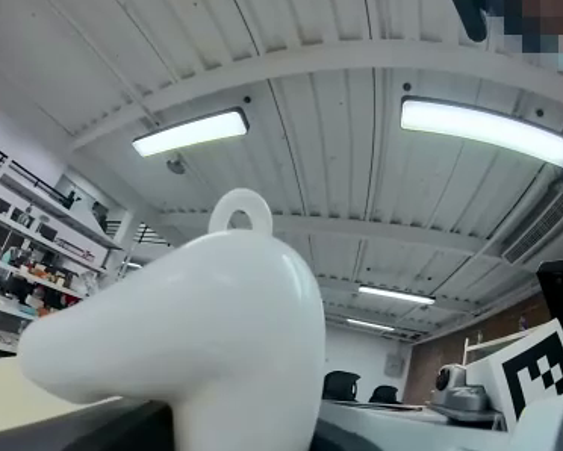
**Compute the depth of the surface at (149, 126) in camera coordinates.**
roughly 7.0 ft

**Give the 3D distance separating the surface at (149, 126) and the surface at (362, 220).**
roughly 8.5 ft

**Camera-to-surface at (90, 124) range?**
roughly 6.8 ft

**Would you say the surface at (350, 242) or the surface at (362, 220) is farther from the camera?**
the surface at (350, 242)

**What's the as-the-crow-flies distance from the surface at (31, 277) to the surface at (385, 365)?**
roughly 22.6 ft

